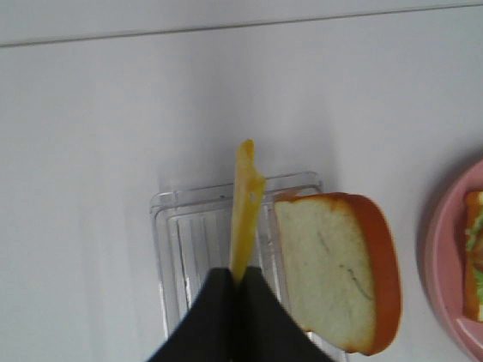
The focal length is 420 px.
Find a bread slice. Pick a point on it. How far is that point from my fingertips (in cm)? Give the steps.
Where the fingertips would meet: pixel (231, 298), depth ≈ 12.1 cm
Bread slice: pixel (337, 244), depth ≈ 26.5 cm
Forward = object depth - fingertip depth = 26.5 - 12.1 = 14.4 cm
Right of the fingertips ≈ 6.6 cm
Down from the fingertips ≈ 0.4 cm
Distance = √(forward² + right² + down²) = √(14.4² + 6.6² + 0.4²) = 15.8 cm
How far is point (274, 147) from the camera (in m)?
0.381
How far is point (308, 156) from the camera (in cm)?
38.3
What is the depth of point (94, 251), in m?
0.359
